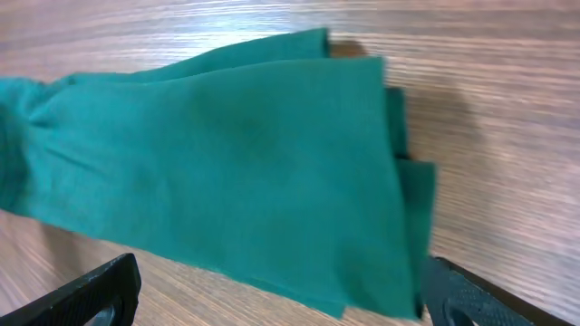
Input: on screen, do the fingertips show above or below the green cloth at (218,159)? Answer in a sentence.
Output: In the photo, the fingertips are below the green cloth at (218,159).
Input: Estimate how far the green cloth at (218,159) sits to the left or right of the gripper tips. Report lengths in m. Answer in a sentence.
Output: Measured left/right from the fingertips, the green cloth at (218,159) sits 0.044m left.
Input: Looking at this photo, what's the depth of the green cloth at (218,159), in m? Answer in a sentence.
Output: The scene depth at the green cloth at (218,159) is 0.188m.
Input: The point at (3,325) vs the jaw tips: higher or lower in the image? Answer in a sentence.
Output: The point at (3,325) is lower in the image.
